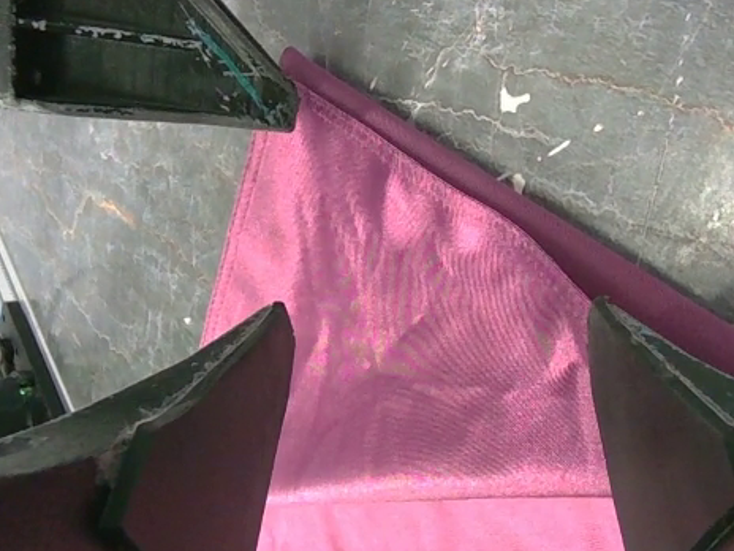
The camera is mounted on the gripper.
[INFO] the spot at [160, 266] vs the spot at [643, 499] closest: spot at [643, 499]
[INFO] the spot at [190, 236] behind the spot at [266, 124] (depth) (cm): 13.5
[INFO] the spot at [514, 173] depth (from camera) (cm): 19.8
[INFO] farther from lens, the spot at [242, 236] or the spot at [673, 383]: spot at [242, 236]
